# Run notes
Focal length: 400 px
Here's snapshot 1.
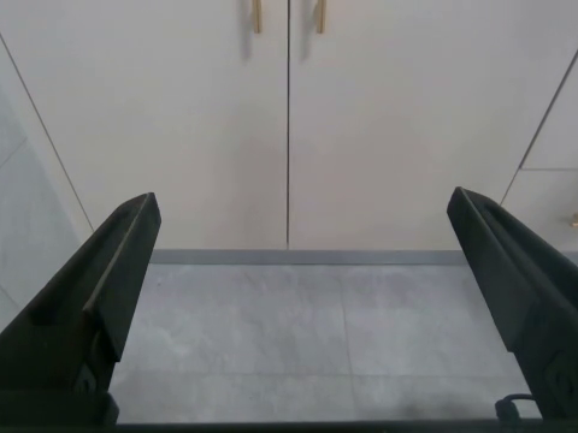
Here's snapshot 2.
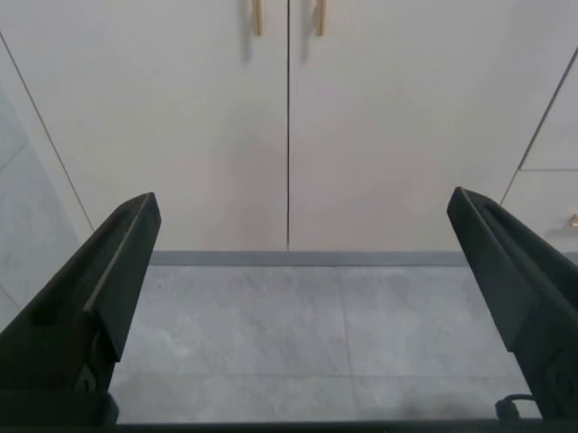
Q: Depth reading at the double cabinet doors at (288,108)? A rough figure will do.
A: 576 mm
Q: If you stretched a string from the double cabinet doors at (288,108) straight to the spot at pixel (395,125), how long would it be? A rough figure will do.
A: 166 mm
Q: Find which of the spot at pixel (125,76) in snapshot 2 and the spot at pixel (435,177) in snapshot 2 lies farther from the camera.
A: The spot at pixel (435,177) in snapshot 2
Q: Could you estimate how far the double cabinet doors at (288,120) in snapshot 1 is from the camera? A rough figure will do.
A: 591 mm
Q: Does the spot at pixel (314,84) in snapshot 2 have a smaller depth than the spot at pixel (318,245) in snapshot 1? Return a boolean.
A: True
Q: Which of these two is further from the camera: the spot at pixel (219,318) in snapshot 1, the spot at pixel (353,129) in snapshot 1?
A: The spot at pixel (219,318) in snapshot 1
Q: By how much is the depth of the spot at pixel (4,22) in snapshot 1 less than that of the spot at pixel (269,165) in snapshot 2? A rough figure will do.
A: 174 mm
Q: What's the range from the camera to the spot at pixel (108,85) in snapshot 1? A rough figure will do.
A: 539 mm
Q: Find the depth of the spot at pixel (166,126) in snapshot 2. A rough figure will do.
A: 588 mm
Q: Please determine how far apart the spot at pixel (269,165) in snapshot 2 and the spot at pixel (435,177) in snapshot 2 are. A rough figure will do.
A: 284 mm
